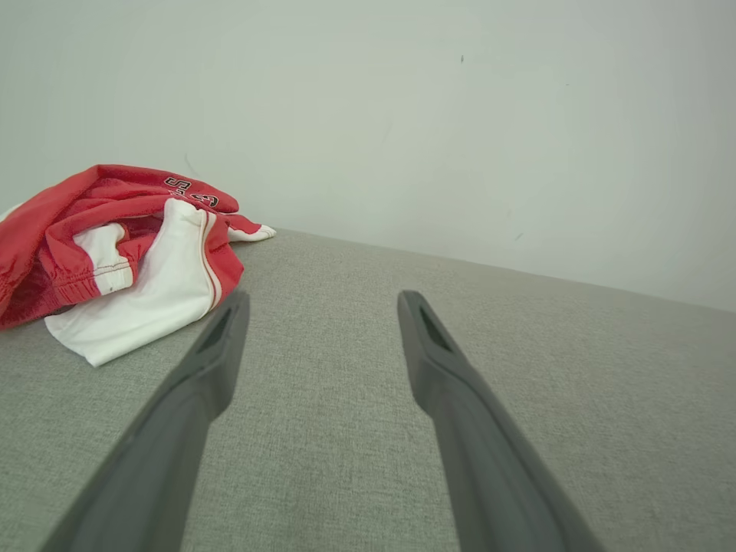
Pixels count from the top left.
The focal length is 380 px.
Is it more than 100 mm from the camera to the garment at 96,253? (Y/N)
Y
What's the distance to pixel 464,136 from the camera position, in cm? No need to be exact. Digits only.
57
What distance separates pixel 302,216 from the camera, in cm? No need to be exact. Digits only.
61
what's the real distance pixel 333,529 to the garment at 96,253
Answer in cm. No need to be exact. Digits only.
21
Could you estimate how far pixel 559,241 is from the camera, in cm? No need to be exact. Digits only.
66
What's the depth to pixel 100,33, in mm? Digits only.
478
